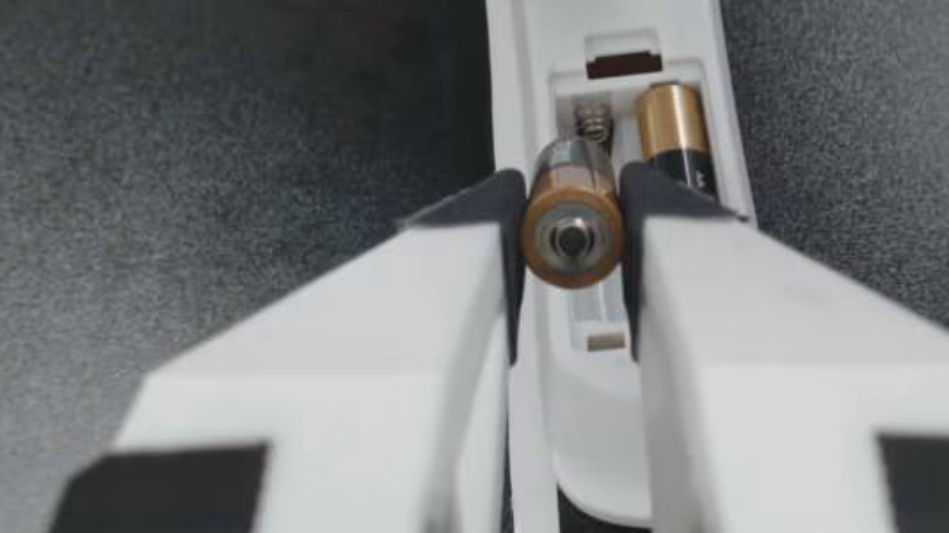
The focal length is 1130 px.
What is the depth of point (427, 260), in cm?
9.2
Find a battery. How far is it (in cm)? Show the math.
Location: (672, 127)
Endpoints: (641, 148), (708, 137)
Size in pixels = sqrt((708 - 641)**2 + (148 - 137)**2) = 68 px
True size ~ 1.4 cm
Distance from the camera = focal length * true size / size in pixels = 1130 * 1.4 / 68 = 23.3 cm
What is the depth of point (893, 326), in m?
0.07
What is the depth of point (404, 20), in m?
0.28
